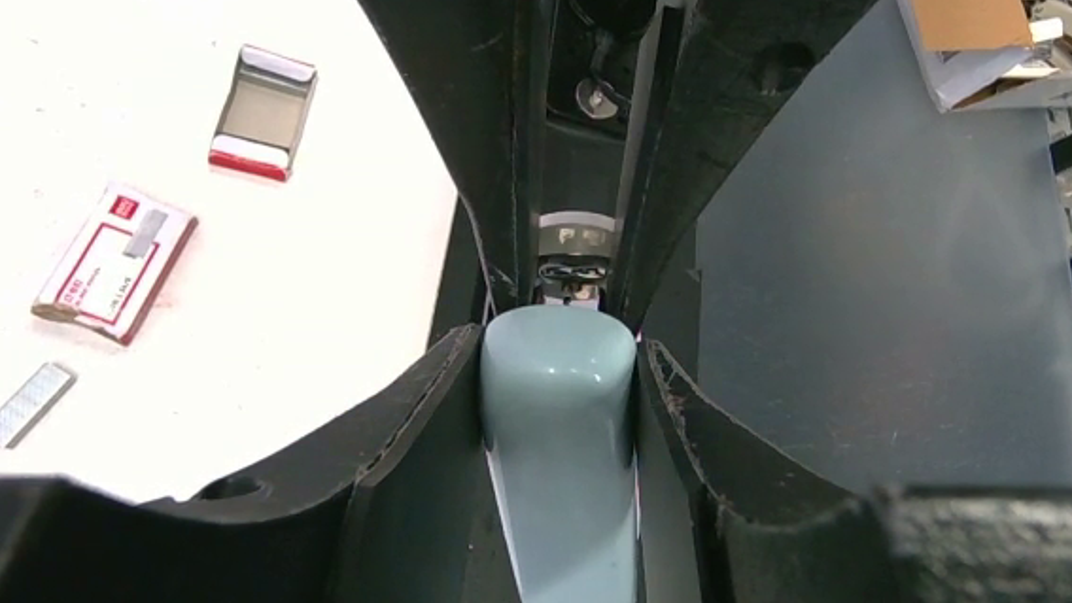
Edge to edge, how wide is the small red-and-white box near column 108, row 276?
0.04 m

